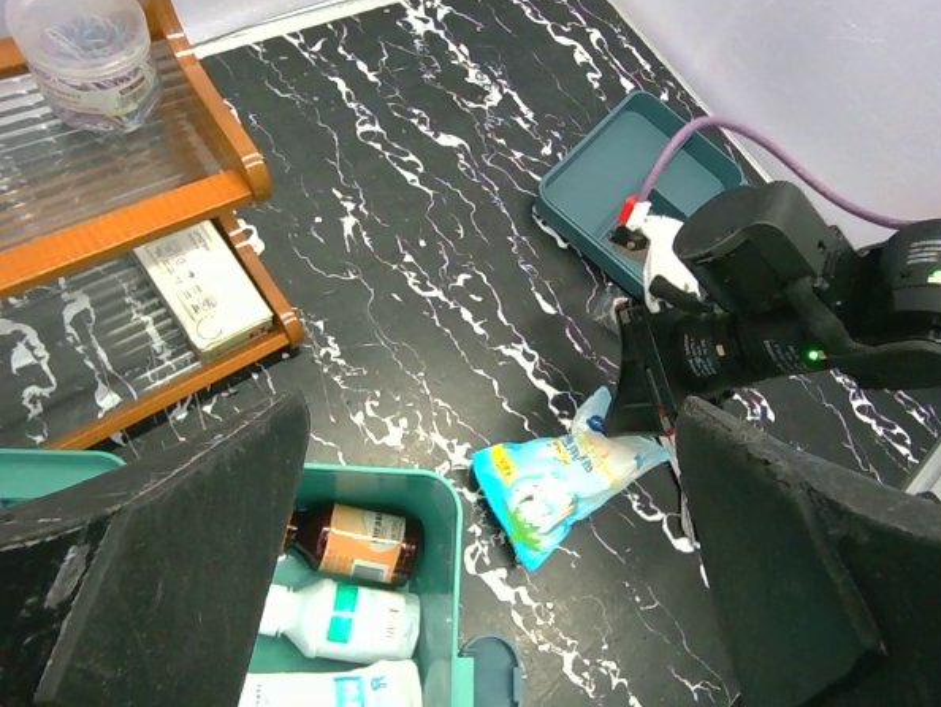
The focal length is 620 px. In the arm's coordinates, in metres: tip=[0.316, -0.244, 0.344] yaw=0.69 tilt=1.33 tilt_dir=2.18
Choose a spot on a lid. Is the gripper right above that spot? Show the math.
Lid: pixel (495, 655)
Going straight down, the gripper lands at: (353, 544)
Gap right in the image ≈ 0.073 m
Gap up in the image ≈ -0.061 m
Image right, in the arm's axes = (cos(yaw), sin(yaw)) = (cos(0.69), sin(0.69)) = (0.771, 0.637)
Image up, in the arm's axes = (-sin(yaw), cos(yaw)) = (-0.637, 0.771)
Move = gap right · image right + gap up · image up = 0.073 · (0.771, 0.637) + (-0.061) · (-0.637, 0.771) = (0.095, -0.001) m
Goal = tip + move = (0.316, -0.244) + (0.095, -0.001) = (0.411, -0.245) m
Distance to move = √(0.095² + (-0.001)²) = 0.095 m
Lined up (within 0.02 m)? 0.095 ≥ 0.02, so no
